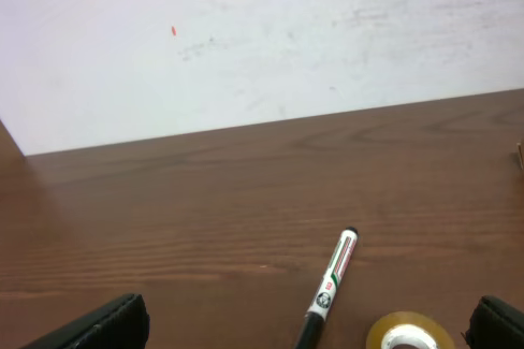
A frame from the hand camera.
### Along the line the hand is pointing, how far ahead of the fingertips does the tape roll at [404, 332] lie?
9.6 cm from the fingertips.

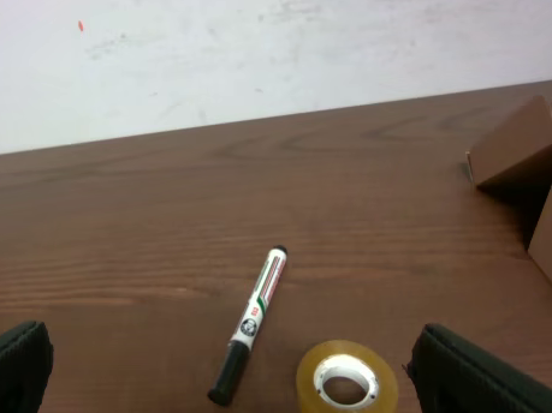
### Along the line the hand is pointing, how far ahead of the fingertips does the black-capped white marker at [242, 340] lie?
12.3 cm from the fingertips.

